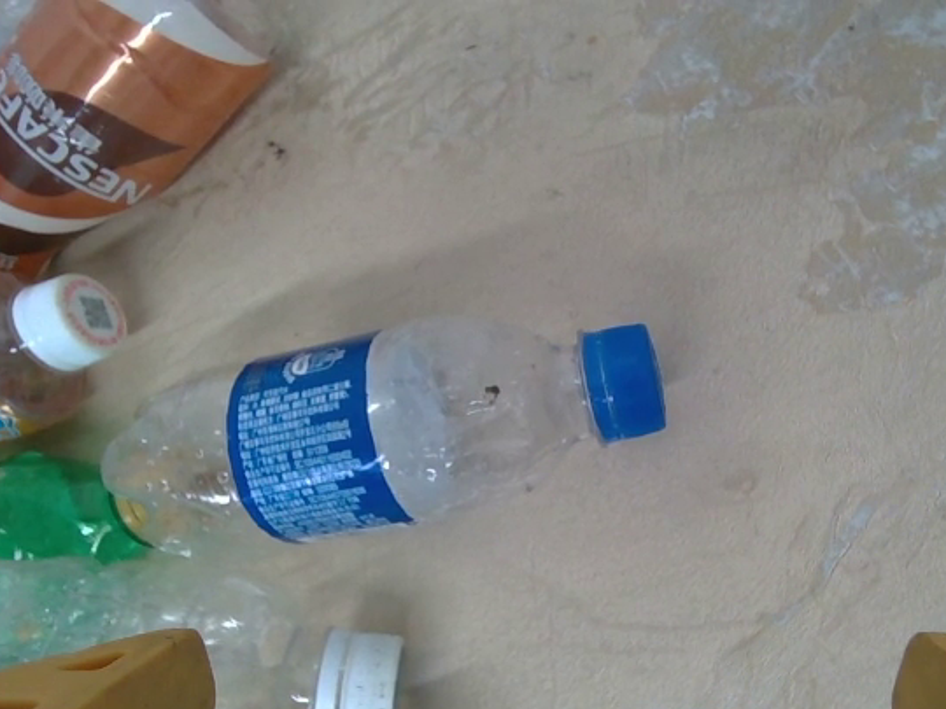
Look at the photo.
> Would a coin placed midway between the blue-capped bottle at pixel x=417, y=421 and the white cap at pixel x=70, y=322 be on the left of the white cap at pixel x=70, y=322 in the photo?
no
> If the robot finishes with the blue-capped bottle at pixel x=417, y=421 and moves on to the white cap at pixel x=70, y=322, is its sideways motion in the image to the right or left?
left
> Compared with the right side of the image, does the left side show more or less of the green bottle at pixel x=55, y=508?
more
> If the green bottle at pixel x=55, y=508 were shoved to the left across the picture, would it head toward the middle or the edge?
the edge
